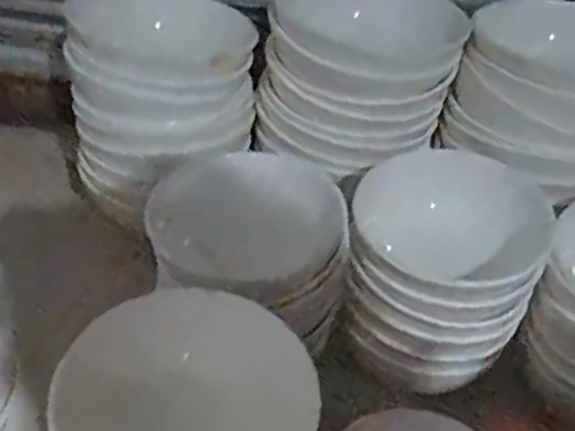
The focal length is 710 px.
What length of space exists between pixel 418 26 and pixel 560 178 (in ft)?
0.672

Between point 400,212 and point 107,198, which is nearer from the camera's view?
point 400,212

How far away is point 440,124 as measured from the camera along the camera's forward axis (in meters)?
0.696

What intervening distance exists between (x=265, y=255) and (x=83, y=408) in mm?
207

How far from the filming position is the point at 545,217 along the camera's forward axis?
23.19 inches

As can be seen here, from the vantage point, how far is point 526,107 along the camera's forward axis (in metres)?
0.602

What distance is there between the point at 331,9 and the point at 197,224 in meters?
0.286

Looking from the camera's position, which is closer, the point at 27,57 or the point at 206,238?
the point at 206,238

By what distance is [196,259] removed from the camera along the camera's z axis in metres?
0.619

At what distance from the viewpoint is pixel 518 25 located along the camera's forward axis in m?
0.808

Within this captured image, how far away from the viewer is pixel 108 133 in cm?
66.9

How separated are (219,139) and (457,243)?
237 millimetres

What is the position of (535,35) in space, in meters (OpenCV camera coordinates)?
(0.282, -0.205, 0.823)

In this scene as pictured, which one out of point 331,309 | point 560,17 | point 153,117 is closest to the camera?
point 331,309

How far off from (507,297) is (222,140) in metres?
0.299

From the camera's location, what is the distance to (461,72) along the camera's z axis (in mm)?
659

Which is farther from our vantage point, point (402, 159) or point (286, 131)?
point (286, 131)

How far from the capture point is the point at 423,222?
0.605 m

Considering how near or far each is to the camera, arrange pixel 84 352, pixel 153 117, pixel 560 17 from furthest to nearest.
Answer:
1. pixel 560 17
2. pixel 153 117
3. pixel 84 352

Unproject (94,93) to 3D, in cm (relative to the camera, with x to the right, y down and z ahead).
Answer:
(-18.0, -11.4, 65.6)

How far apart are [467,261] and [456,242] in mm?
19

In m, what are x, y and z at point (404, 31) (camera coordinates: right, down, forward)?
(0.118, -0.185, 0.722)

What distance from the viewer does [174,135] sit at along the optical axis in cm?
64.8
